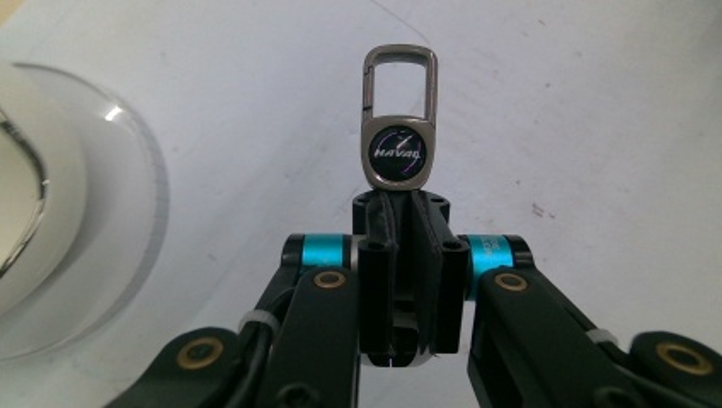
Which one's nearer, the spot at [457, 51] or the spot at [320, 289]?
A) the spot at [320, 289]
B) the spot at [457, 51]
A) the spot at [320, 289]
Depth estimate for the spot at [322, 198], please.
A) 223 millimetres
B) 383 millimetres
A) 223 millimetres
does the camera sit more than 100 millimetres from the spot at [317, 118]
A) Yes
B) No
A) Yes
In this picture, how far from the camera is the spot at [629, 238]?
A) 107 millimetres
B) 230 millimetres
B) 230 millimetres
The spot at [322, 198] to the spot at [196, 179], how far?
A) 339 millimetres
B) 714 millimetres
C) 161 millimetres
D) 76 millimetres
D) 76 millimetres
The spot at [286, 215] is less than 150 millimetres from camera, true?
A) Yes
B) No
B) No
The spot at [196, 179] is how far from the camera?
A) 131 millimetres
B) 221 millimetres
B) 221 millimetres
